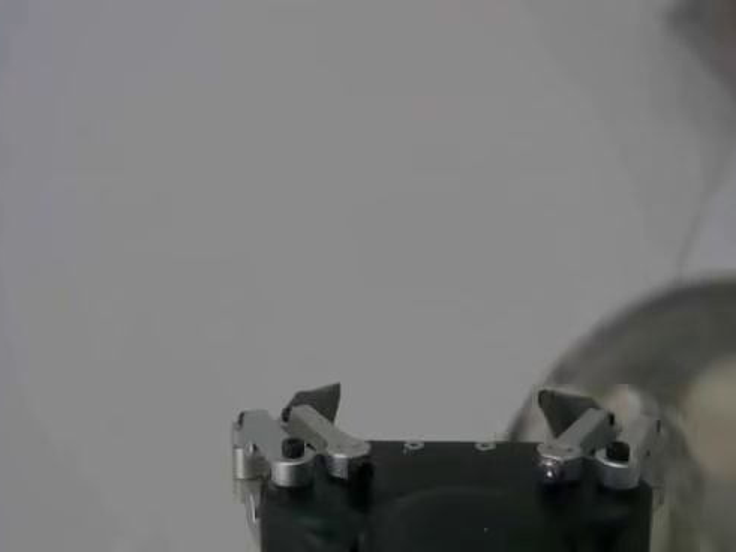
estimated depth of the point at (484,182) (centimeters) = 56.8
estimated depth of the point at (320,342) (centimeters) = 51.1
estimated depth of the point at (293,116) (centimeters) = 53.2
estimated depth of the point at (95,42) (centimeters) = 50.9
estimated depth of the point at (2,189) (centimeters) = 48.2
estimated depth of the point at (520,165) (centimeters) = 57.7
